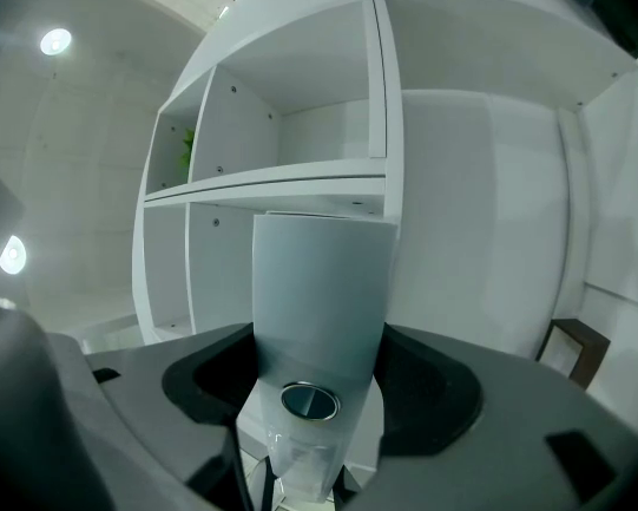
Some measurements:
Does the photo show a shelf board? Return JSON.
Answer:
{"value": true}
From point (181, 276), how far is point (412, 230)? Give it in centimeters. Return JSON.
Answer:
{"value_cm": 70.5}
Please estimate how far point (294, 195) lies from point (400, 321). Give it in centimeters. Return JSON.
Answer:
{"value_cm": 36.7}
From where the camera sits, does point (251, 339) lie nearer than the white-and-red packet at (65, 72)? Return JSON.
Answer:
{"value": null}
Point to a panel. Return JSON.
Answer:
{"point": [323, 280]}
